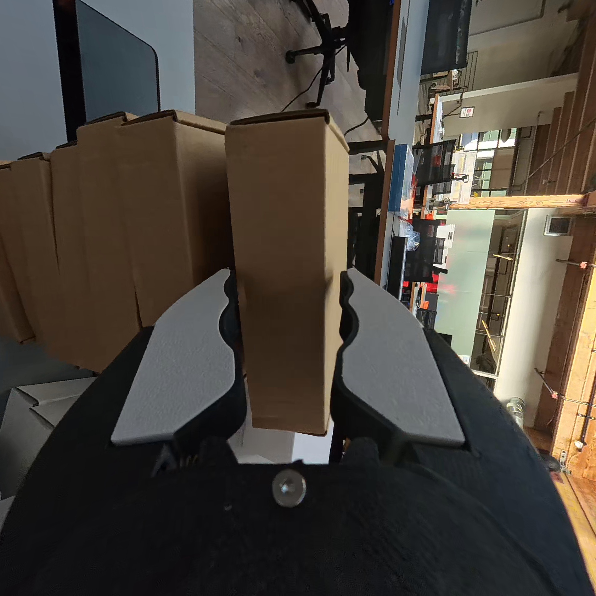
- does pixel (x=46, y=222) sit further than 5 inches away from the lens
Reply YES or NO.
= YES
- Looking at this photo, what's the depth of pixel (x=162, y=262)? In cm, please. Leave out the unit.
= 14.0
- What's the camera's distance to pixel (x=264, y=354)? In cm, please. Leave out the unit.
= 13.8
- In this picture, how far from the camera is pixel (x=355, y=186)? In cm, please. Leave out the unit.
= 347.2
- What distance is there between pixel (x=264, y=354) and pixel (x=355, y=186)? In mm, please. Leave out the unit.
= 3692
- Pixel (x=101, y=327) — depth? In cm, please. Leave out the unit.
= 17.8
